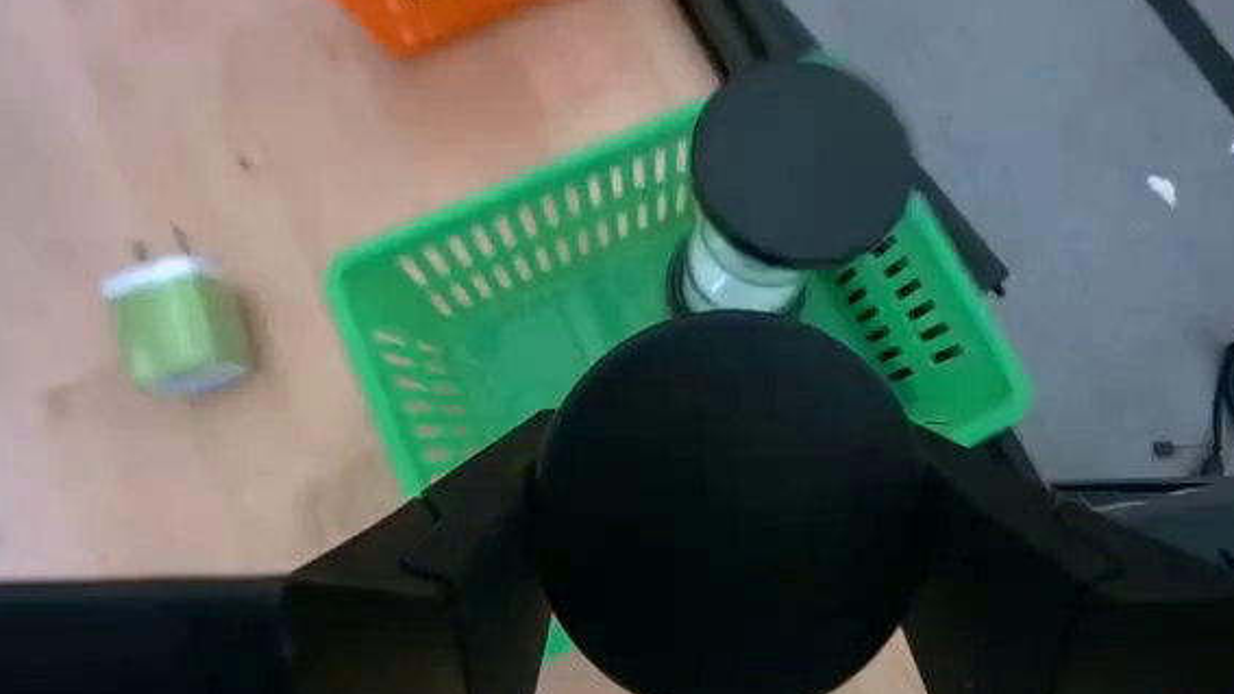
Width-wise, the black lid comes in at 45mm.
